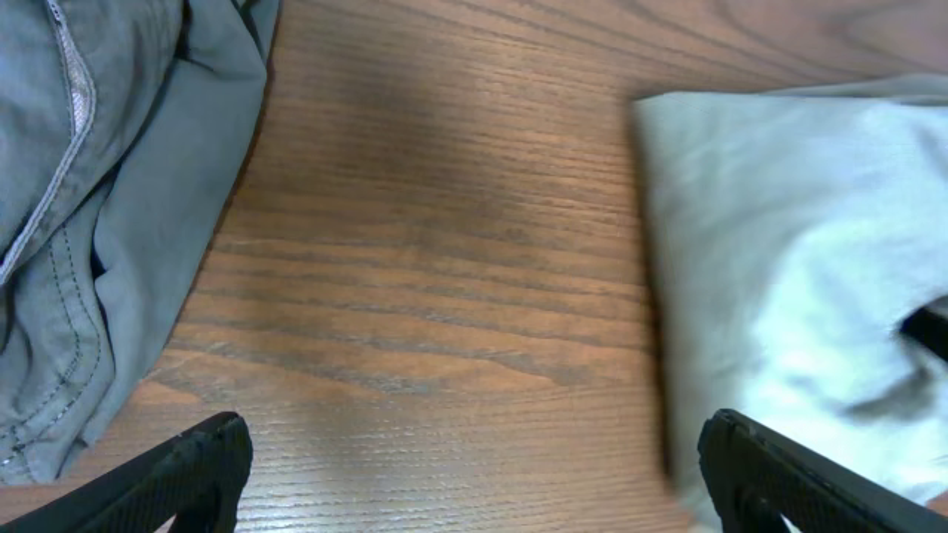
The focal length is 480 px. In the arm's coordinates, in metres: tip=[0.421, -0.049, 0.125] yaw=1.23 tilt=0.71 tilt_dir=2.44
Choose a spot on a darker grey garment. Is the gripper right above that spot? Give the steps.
Darker grey garment: pixel (134, 113)
Spot straight below the gripper: (389, 396)
Gap right in the picture ≈ -0.102 m
Gap up in the picture ≈ 0.102 m
Picture right, in the arm's axes = (cos(yaw), sin(yaw)) = (cos(1.23), sin(1.23)) = (0.334, 0.942)
Picture up, in the arm's axes = (-sin(yaw), cos(yaw)) = (-0.942, 0.334)
Move = gap right * picture right + gap up * picture up = -0.102 * (0.334, 0.942) + 0.102 * (-0.942, 0.334) = (-0.130, -0.062) m
New position = tip + move = (0.421, -0.049) + (-0.130, -0.062) = (0.291, -0.111) m
Distance to move = sqrt((-0.130)^2 + (-0.062)^2) = 0.144 m
Lined up (within 0.02 m)? 0.144 >= 0.02, so no
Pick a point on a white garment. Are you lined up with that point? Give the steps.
White garment: pixel (797, 178)
Spot straight below the gripper: (389, 396)
Gap right in the picture ≈ 0.220 m
Gap up in the picture ≈ 0.118 m
Picture right, in the arm's axes = (cos(yaw), sin(yaw)) = (cos(1.23), sin(1.23)) = (0.334, 0.942)
Picture up, in the arm's axes = (-sin(yaw), cos(yaw)) = (-0.942, 0.334)
Move = gap right * picture right + gap up * picture up = 0.220 * (0.334, 0.942) + 0.118 * (-0.942, 0.334) = (-0.038, 0.247) m
New position = tip + move = (0.421, -0.049) + (-0.038, 0.247) = (0.383, 0.198) m
Distance to move = sqrt((-0.038)^2 + 0.247^2) = 0.250 m
Lined up (within 0.02 m)? 0.250 >= 0.02, so no
